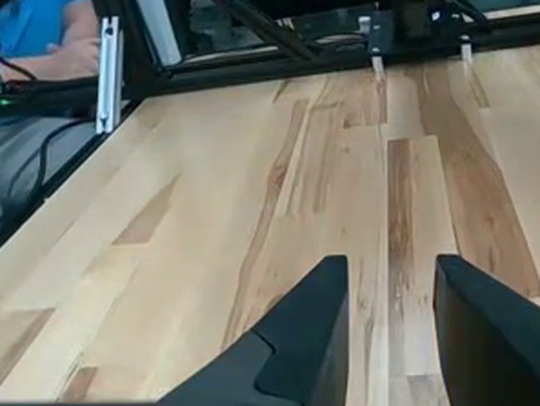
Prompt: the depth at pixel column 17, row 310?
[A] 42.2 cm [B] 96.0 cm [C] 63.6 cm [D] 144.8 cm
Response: [A] 42.2 cm

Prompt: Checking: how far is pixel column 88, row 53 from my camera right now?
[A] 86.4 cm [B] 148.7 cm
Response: [A] 86.4 cm

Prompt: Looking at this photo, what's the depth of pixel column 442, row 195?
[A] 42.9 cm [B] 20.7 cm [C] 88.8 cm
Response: [A] 42.9 cm

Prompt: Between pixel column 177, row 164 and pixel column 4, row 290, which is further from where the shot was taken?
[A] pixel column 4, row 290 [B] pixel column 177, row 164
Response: [B] pixel column 177, row 164

